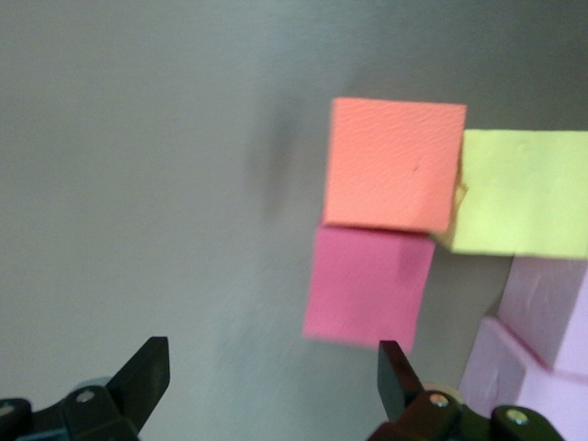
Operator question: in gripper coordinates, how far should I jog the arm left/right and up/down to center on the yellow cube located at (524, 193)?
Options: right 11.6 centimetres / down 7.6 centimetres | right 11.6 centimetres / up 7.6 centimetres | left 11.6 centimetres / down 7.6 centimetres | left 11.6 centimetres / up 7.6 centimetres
right 11.6 centimetres / up 7.6 centimetres
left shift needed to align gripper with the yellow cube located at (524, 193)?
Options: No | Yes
No
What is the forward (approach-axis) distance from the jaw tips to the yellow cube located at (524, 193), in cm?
0.7 centimetres.
